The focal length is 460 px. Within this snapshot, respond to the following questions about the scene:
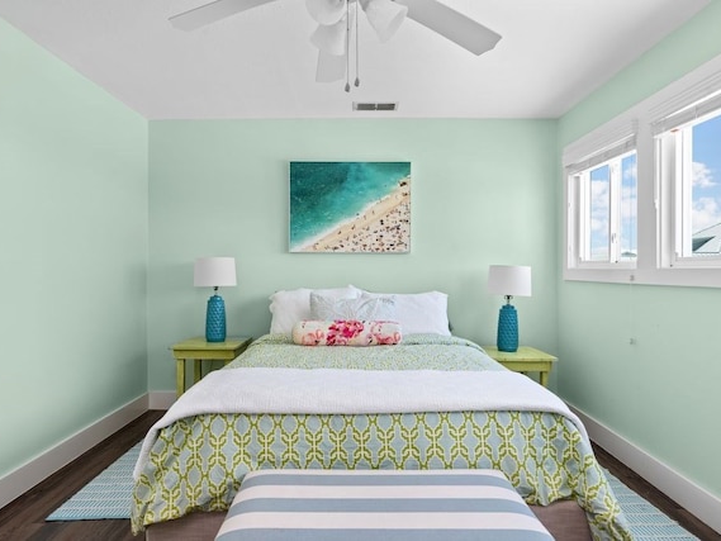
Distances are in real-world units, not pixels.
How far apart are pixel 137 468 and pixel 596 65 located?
10.8ft

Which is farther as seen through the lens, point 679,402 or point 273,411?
point 679,402

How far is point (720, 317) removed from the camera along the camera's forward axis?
7.25ft

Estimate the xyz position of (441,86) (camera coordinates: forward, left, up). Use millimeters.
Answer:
(3232, -558, 1270)

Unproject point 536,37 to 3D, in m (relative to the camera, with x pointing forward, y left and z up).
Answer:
(2.56, -0.96, 1.27)

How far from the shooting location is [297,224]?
3.88 meters

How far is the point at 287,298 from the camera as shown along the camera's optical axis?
365 cm

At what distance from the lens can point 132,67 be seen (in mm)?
2904

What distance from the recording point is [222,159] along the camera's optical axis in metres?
3.92

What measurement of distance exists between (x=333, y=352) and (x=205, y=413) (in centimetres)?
105

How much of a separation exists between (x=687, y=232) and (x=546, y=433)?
1.49m

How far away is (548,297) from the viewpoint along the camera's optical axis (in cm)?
395

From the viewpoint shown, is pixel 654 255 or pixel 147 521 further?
pixel 654 255

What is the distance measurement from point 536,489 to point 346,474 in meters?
0.75

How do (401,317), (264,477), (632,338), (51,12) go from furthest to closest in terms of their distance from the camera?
(401,317), (632,338), (51,12), (264,477)

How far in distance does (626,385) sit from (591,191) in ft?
4.92

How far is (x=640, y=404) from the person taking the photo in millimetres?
2800

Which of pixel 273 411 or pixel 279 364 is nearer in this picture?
pixel 273 411

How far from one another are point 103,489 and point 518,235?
3.44m

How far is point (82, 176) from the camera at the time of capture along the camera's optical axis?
3.03m

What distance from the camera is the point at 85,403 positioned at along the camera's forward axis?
3044 millimetres

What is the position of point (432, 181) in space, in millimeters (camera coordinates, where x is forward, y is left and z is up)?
(3943, -607, 748)

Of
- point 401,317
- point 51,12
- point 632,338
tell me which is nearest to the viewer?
point 51,12
